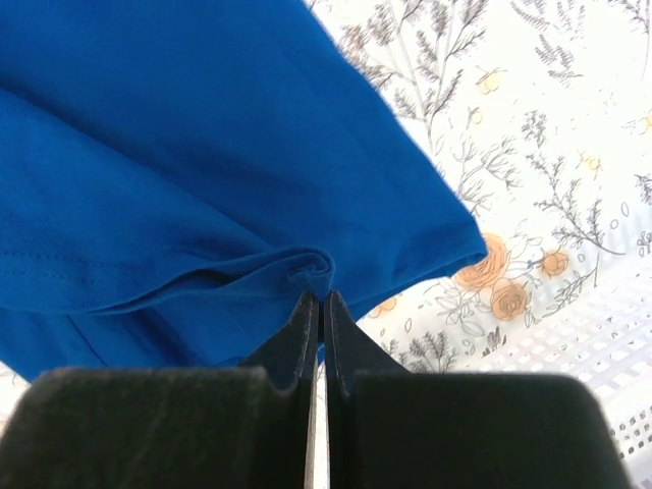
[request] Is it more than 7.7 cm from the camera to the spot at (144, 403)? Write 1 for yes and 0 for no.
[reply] 0
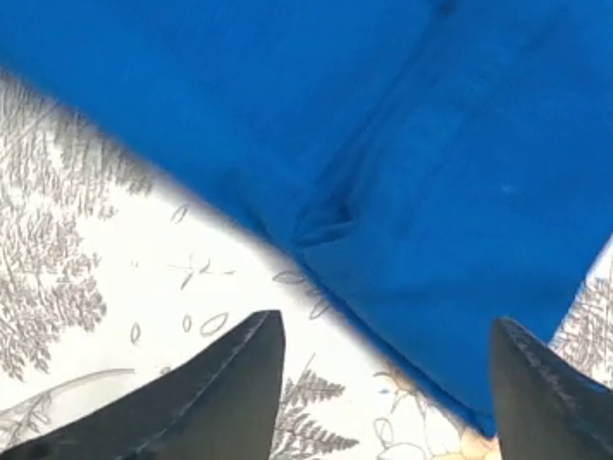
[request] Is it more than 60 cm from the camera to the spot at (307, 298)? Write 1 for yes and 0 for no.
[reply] 0
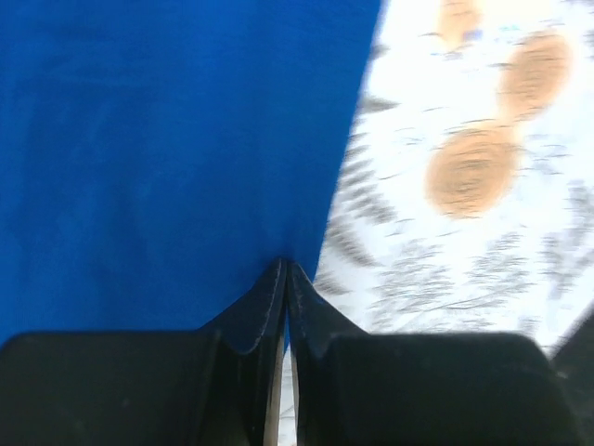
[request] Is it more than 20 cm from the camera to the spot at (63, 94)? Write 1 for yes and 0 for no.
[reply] 0
